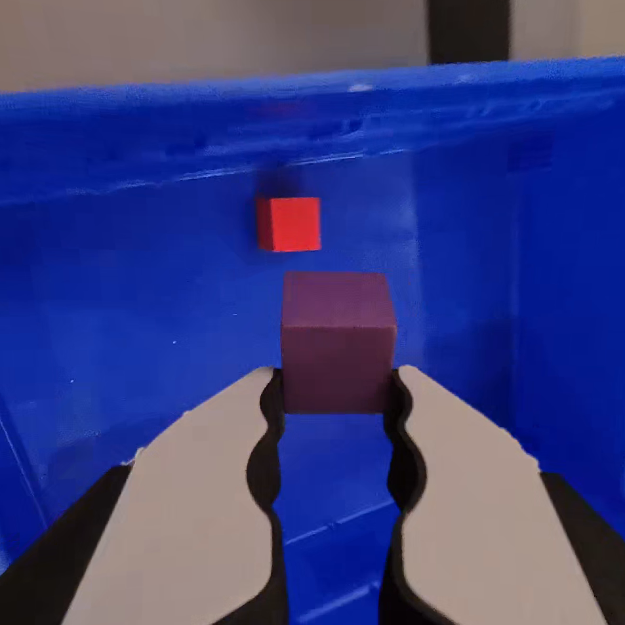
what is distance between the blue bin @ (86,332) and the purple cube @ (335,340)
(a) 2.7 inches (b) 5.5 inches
(b) 5.5 inches

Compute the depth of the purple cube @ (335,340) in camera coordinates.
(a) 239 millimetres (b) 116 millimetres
(b) 116 millimetres

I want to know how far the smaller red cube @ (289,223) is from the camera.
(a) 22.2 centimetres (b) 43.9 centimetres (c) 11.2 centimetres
(a) 22.2 centimetres

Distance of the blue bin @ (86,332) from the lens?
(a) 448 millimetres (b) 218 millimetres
(b) 218 millimetres

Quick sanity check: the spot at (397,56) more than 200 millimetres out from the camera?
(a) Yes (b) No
(a) Yes

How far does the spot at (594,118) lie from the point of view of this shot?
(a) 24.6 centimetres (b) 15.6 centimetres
(a) 24.6 centimetres

